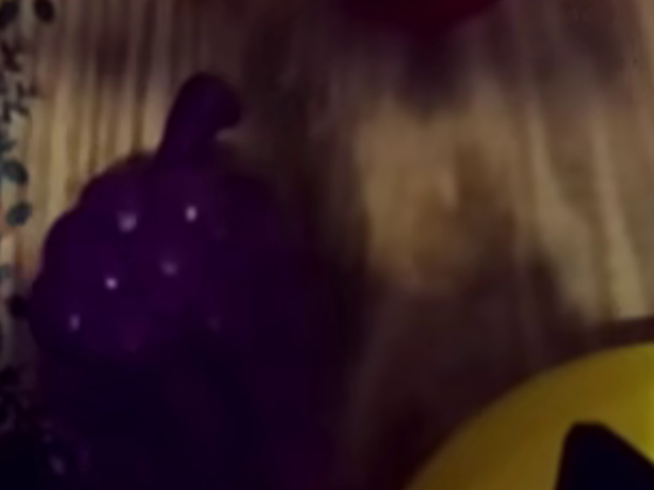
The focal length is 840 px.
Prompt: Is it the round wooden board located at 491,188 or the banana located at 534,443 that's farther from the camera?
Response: round wooden board

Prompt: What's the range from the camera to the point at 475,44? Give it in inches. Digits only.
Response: 8.2

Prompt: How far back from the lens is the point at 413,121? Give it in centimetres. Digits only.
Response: 20.7

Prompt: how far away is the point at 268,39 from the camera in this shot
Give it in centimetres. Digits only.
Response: 20.2

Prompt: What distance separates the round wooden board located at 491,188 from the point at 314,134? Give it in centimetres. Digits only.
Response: 4.7

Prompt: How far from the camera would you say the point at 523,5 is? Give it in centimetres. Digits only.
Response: 21.0

